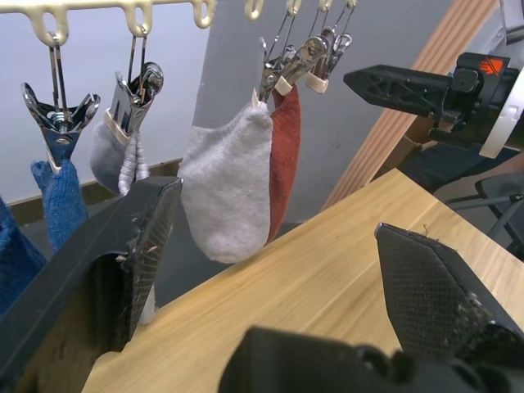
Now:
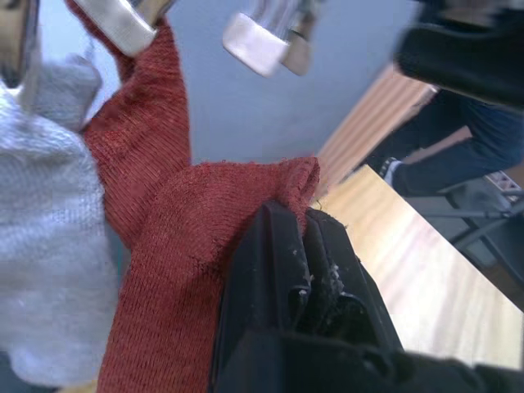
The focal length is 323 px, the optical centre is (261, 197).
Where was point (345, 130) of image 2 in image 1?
[382, 126]
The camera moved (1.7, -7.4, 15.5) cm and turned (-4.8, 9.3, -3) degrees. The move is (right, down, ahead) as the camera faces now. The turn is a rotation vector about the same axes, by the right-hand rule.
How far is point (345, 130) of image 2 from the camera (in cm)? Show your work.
Same point in image 1: (382, 126)
Lens distortion: small
Corrected for the turn = (382, 126) rotated by (4.8, -9.3, 3) degrees = (331, 106)
Shift in y = 106 - 130 = -24 px
Pixels from centre = 106 - 197 = -91 px
Depth = (focal length * move down - pixels from centre * move ahead) / shift = (323 * (-7.4) - (-91) * 15.5) / (-24) = (-2390.2 - (-1410.5)) / (-24) = -979.7 / (-24) = 40.8 cm
